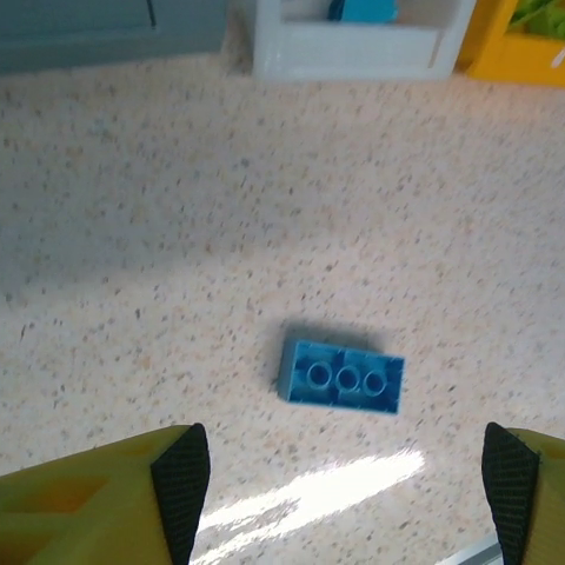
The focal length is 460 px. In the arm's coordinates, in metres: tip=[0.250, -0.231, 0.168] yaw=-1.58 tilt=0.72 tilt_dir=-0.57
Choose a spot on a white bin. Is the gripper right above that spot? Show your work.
White bin: at (297, 46)
Spot straight below the gripper: (219, 380)
Error right in the picture ≈ 0.024 m
Error up in the picture ≈ 0.163 m
Picture right, in the arm's axes = (cos(yaw), sin(yaw)) = (cos(-1.58), sin(-1.58)) = (-0.009, -1.000)
Picture up, in the arm's axes = (-sin(yaw), cos(yaw)) = (1.000, -0.009)
Move = error right × picture right + error up × picture up = 0.024 × (-0.009, -1.000) + 0.163 × (1.000, -0.009) = (0.163, -0.025) m
Target = tip + move = (0.250, -0.231) + (0.163, -0.025) = (0.413, -0.256) m
Distance to move = √(0.163² + (-0.025)²) = 0.165 m
Lined up (within 0.02 m)? 0.165 ≥ 0.02, so no
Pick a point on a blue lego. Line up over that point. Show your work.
Blue lego: at (325, 376)
Spot straight below the gripper: (219, 380)
Error right in the picture ≈ 0.050 m
Error up in the picture ≈ 0.002 m
Picture right, in the arm's axes = (cos(yaw), sin(yaw)) = (cos(-1.58), sin(-1.58)) = (-0.009, -1.000)
Picture up, in the arm's axes = (-sin(yaw), cos(yaw)) = (1.000, -0.009)
Move = error right × picture right + error up × picture up = 0.050 × (-0.009, -1.000) + 0.002 × (1.000, -0.009) = (0.002, -0.050) m
Target = tip + move = (0.250, -0.231) + (0.002, -0.050) = (0.252, -0.281) m
Distance to move = √(0.002² + (-0.050)²) = 0.050 m
Lined up already (within 0.02 m)? 0.050 ≥ 0.02, so no
